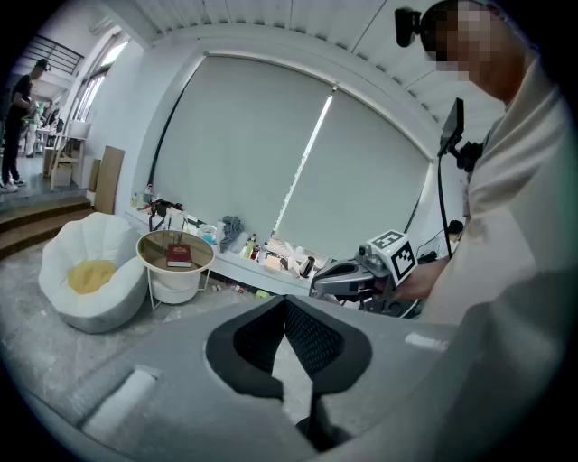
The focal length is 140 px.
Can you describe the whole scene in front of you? A bright, white-walled room is seen through a fisheye lens, with dark gripper fingers in the foreground and large windows covered by pale blinds behind a ledge full of clutter. A white armchair and a small round table stand on the left, and a person with a blurred face and a head-mounted device is on the right, holding another gripper-like device. Another person in dark clothes stands in the far left background.
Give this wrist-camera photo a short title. Gripper view of a bright lounge
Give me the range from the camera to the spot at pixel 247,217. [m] ~1.41 metres
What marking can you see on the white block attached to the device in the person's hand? It has black-and-white square markers, like printed tracking tags.
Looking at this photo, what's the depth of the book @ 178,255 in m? ~0.75 metres
